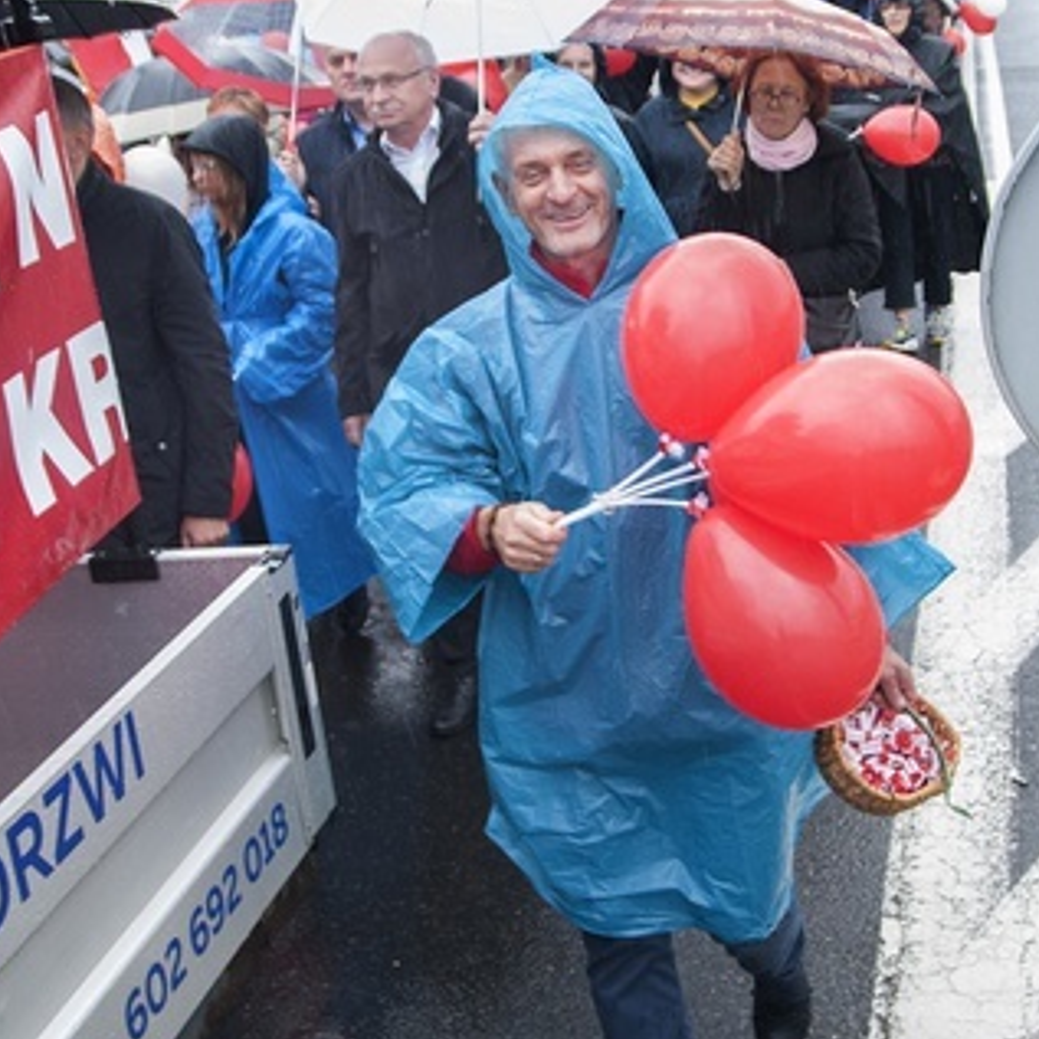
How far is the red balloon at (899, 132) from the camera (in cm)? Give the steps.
Opposite edges: (857, 134), (941, 134)
Physical size ≈ 35.8 cm
Apparent size = 941 − 857 = 84 px
Focal length ≈ 1770 px
Distance = focal length × physical size / apparent size = 1770 × 35.8 / 84 = 754.4 cm
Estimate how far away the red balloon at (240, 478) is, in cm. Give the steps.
Opposite edges: (240, 442), (236, 523)
Physical size ≈ 25.2 cm
Apparent size = √((240 − 236)² + (523 − 442)²) = 81 px
Distance = focal length × physical size / apparent size = 1770 × 25.2 / 81 = 550.7 cm
